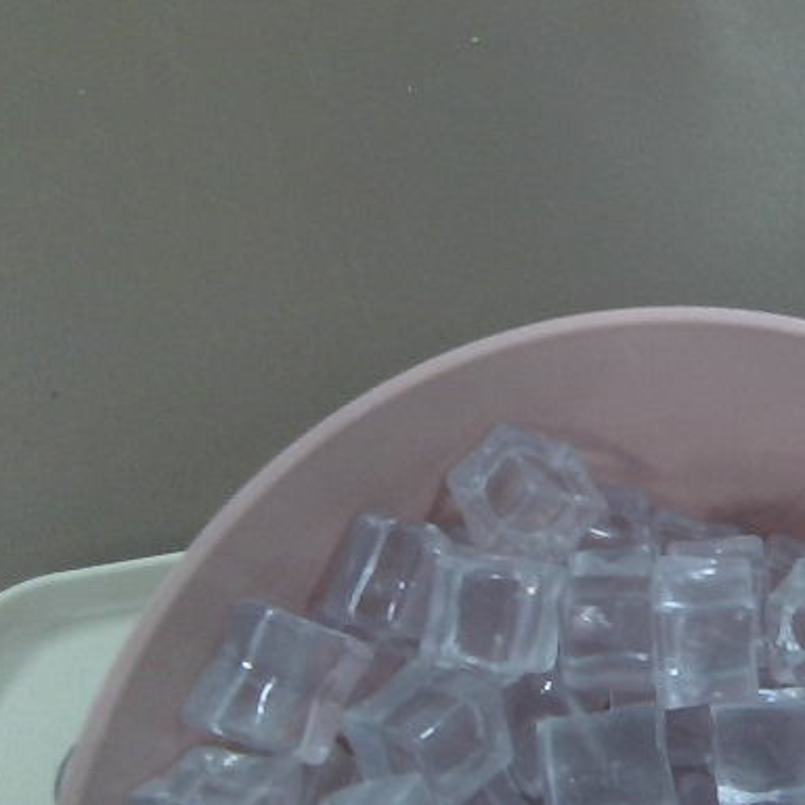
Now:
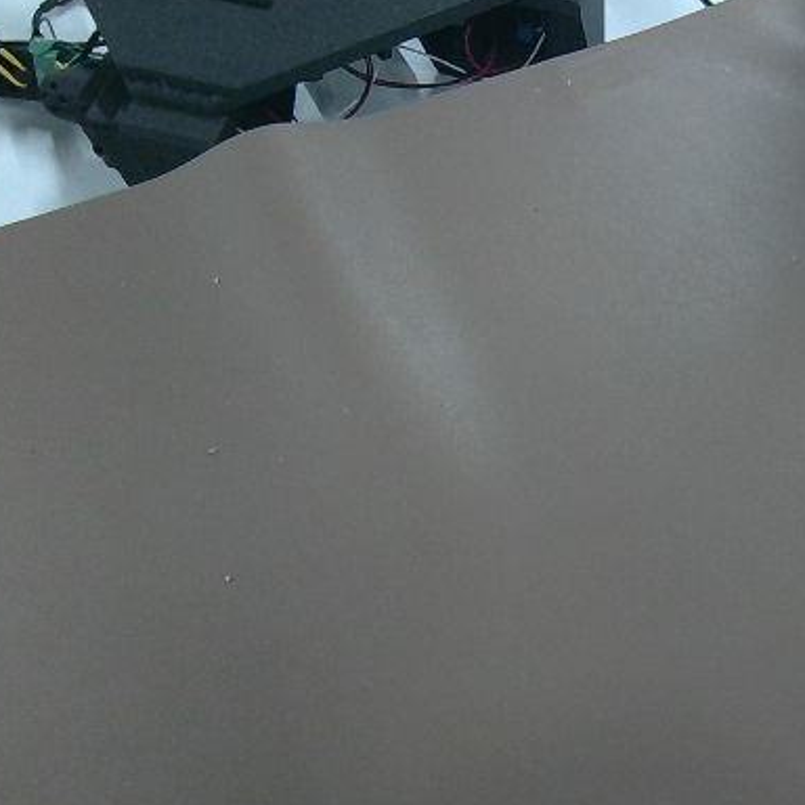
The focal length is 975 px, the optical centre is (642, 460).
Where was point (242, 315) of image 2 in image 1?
out of view
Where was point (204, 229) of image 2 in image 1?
out of view
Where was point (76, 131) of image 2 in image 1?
out of view
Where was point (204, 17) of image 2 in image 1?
out of view
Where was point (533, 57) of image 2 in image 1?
out of view
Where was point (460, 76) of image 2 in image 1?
out of view
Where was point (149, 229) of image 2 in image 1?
out of view
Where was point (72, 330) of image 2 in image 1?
out of view
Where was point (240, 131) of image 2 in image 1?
out of view
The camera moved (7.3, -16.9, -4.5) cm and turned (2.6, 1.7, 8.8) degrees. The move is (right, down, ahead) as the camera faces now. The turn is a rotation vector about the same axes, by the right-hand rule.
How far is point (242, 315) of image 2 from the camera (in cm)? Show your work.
Same point in image 1: out of view, so can't triangulate
Estimated depth: about 43.7 cm
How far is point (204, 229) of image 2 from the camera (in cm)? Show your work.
Same point in image 1: out of view, so can't triangulate
Estimated depth: about 45.5 cm
